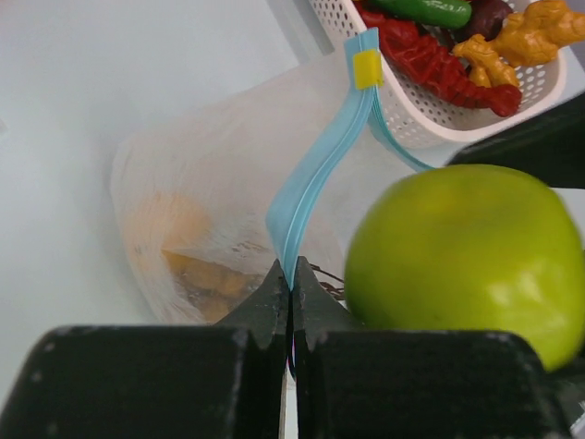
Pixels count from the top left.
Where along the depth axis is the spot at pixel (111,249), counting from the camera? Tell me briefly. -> Depth: 0.321 m.
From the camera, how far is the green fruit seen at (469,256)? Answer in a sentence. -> The camera is 0.092 m from the green fruit seen at (469,256).
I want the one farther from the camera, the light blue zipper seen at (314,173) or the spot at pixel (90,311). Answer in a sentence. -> The spot at pixel (90,311) is the farther one.
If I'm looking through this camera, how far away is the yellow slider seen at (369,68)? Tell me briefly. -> 0.133 m, roughly.
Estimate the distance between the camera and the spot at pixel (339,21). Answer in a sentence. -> It's roughly 0.371 m from the lens.
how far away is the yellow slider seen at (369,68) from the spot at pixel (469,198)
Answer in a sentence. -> It comes to 0.063 m.
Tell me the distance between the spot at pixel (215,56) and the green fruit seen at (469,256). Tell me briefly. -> Straight line: 0.367 m.
